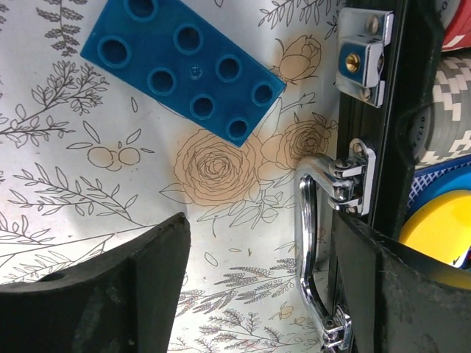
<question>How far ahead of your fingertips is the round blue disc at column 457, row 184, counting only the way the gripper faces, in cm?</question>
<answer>approximately 0.8 cm</answer>
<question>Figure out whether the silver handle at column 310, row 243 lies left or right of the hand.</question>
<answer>right</answer>
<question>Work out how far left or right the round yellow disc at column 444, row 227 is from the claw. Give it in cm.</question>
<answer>8.5 cm to the right</answer>
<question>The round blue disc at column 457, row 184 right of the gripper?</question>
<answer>yes</answer>
